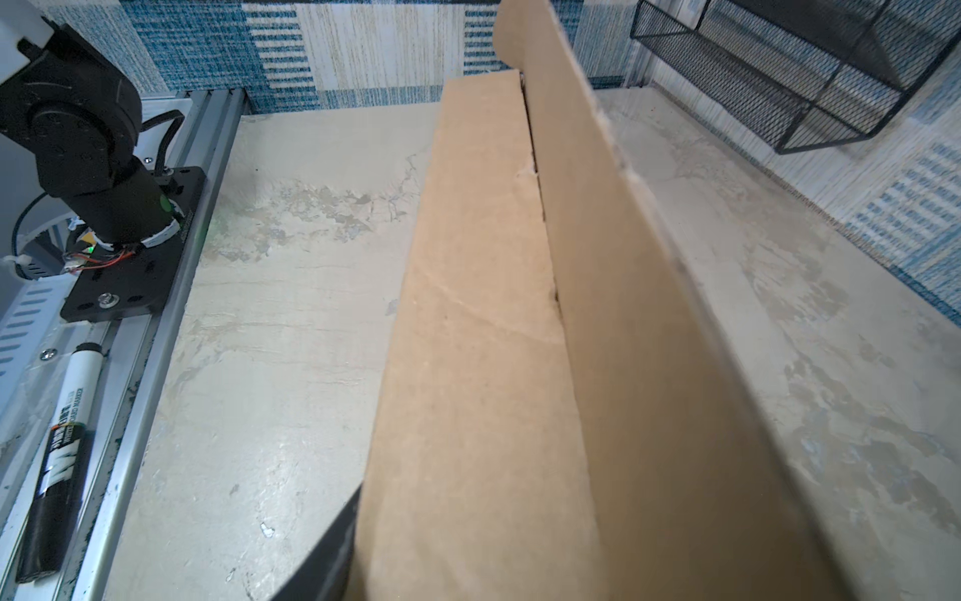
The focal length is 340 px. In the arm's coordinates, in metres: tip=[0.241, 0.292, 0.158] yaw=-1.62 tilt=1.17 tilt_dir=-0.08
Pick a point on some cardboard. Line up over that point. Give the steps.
Cardboard: at (592, 541)
Where the gripper would land: (471, 489)
Gap right in the picture ≈ 0.020 m
Gap up in the picture ≈ -0.015 m
Picture right, in the arm's axes = (cos(yaw), sin(yaw)) = (cos(-1.62), sin(-1.62)) = (-0.049, -0.999)
Picture up, in the arm's axes = (-sin(yaw), cos(yaw)) = (0.999, -0.049)
Move = gap right · picture right + gap up · picture up = 0.020 · (-0.049, -0.999) + (-0.015) · (0.999, -0.049) = (-0.016, -0.019) m
Target = tip + move = (0.241, 0.292) + (-0.016, -0.019) = (0.225, 0.273) m
Distance to move = √((-0.016)² + (-0.019)²) = 0.025 m
Lined up to begin with (within 0.02 m)? 0.025 ≥ 0.02, so no
